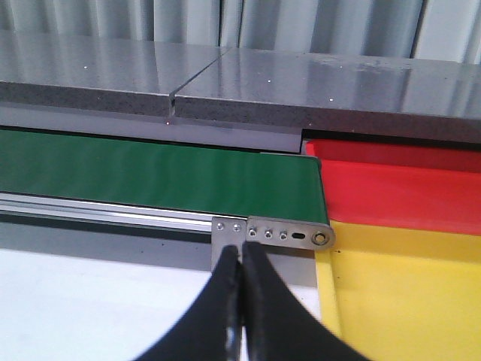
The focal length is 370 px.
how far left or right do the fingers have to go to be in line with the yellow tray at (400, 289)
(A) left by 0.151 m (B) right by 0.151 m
(B)
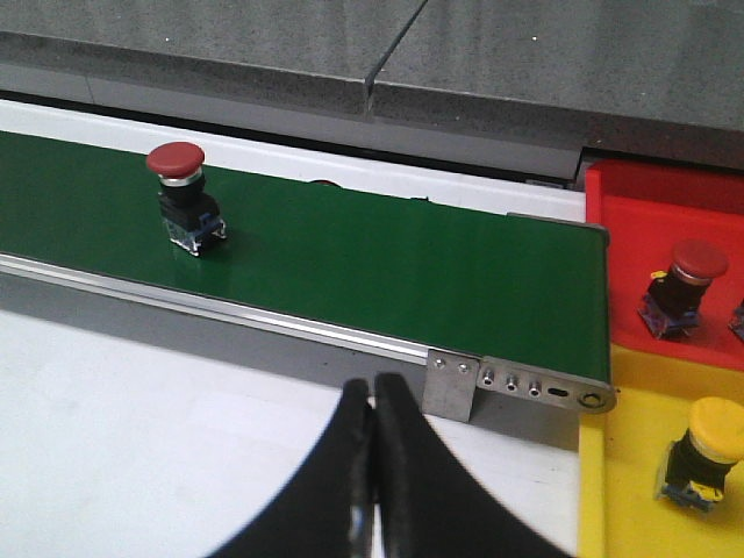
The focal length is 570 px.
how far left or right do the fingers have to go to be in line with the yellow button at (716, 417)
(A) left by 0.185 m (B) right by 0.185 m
(B)
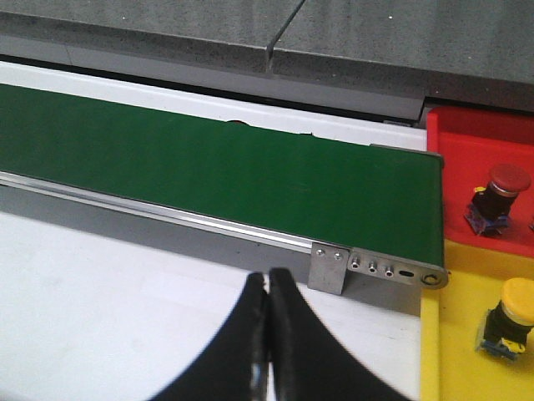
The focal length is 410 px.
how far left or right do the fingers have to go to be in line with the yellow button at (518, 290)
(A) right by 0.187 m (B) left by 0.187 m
(A)
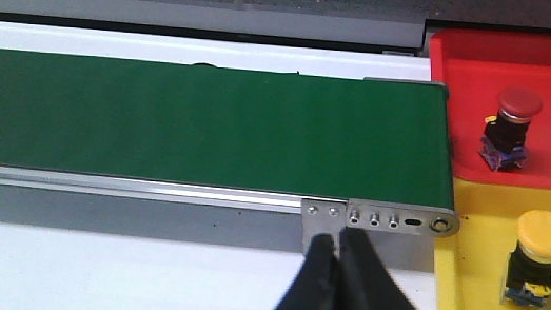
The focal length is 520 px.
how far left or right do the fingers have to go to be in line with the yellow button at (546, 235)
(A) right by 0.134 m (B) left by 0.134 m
(A)
